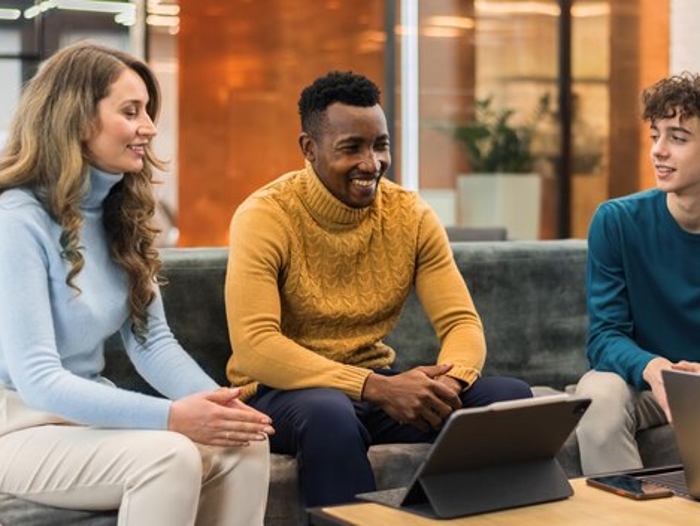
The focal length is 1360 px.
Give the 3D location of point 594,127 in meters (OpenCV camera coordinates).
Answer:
(1.73, -0.96, 9.57)

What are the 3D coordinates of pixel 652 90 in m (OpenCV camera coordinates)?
(0.70, -0.40, 3.12)

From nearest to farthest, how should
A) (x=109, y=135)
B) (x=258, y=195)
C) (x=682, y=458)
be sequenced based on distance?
1. (x=682, y=458)
2. (x=109, y=135)
3. (x=258, y=195)

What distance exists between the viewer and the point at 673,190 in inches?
123

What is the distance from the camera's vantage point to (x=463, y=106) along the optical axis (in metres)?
9.28

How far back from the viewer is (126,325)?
9.03 feet

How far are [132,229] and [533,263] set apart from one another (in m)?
1.42

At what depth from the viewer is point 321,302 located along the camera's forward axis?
298 cm

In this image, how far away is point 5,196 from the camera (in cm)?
250

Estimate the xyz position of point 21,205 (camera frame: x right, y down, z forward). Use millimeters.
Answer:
(-600, -105, 2490)

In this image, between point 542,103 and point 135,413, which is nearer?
point 135,413

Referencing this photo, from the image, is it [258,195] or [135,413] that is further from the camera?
[258,195]

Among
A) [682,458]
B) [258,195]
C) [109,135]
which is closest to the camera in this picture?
[682,458]

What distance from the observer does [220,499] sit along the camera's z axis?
2.49 m

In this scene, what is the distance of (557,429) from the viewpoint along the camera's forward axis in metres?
2.17

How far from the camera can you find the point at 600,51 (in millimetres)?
9584

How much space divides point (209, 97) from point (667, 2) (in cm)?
323

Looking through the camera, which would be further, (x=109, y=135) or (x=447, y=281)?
(x=447, y=281)

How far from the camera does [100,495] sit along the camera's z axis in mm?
2386

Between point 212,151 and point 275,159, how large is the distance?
419 mm

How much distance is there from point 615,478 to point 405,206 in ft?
3.49

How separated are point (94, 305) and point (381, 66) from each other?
6718 millimetres

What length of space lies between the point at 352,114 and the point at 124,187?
1.87 feet
